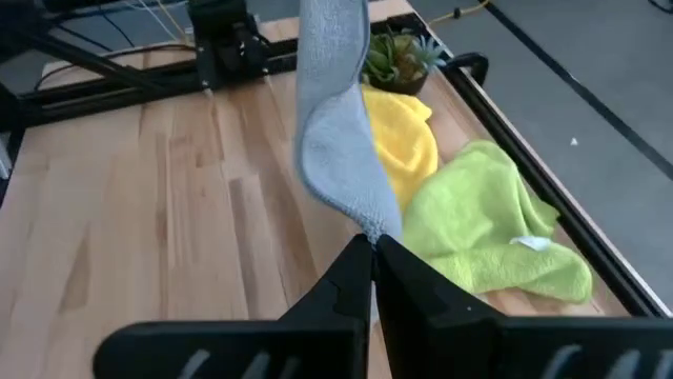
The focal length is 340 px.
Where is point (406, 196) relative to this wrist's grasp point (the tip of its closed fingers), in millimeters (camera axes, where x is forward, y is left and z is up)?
(354, -74, 12)

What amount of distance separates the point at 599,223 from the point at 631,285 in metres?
1.25

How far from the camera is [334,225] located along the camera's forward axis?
44.9cm

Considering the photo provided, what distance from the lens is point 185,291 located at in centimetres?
40.3

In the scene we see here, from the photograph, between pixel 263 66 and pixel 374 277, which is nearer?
pixel 374 277

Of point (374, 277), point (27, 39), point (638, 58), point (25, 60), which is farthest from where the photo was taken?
point (638, 58)

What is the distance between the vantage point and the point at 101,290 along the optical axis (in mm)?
404

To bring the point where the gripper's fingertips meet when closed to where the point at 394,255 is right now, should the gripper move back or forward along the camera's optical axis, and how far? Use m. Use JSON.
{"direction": "back", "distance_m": 0.021}

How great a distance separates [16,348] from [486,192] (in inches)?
22.65

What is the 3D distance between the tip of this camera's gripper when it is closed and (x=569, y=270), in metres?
0.36

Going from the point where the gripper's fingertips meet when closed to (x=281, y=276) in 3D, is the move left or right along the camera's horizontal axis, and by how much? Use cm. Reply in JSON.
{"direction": "left", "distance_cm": 8.6}

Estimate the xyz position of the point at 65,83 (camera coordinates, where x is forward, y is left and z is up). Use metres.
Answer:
(0.613, 0.507, 0.196)

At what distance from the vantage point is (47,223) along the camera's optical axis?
0.46m

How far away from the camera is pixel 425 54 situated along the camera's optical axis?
51.2cm

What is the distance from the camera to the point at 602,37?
83.93 inches

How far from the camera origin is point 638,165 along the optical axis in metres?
1.57

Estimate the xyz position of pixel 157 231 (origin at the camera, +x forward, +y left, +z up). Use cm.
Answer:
(45.0, 24.8, -5.3)

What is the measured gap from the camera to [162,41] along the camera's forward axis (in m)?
0.72

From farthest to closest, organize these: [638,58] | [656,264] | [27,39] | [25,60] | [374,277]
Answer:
[638,58], [656,264], [25,60], [27,39], [374,277]

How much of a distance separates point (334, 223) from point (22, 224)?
0.42 m

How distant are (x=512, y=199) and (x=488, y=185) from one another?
1.40 inches

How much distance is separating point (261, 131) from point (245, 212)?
153mm

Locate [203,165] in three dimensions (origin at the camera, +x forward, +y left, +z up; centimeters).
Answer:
(51.3, 21.2, 3.9)

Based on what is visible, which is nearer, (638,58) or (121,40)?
(121,40)

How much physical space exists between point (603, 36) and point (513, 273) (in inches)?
99.19

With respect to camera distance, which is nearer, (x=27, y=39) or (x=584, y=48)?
(x=27, y=39)

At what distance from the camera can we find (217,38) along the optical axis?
0.59 m
